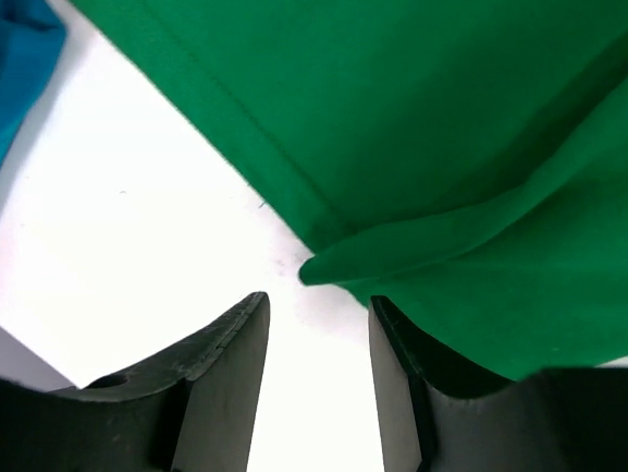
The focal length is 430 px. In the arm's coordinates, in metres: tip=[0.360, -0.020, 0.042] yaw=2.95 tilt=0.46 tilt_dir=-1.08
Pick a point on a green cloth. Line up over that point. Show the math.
Green cloth: at (470, 147)
Spot straight below the gripper: (330, 281)
Offset right in the picture ≈ 0.043 m
Offset up in the picture ≈ 0.053 m
Picture right, in the arm's axes = (cos(yaw), sin(yaw)) = (cos(2.95), sin(2.95)) = (-0.982, 0.190)
Picture up, in the arm's axes = (-sin(yaw), cos(yaw)) = (-0.190, -0.982)
Move = offset right × picture right + offset up × picture up = 0.043 × (-0.982, 0.190) + 0.053 × (-0.190, -0.982) = (-0.052, -0.044) m
Goal = tip + move = (0.360, -0.020) + (-0.052, -0.044) = (0.308, -0.064) m
Distance to move = √((-0.052)² + (-0.044)²) = 0.068 m
Lined up before moving (within 0.02 m)? 0.068 ≥ 0.02, so no
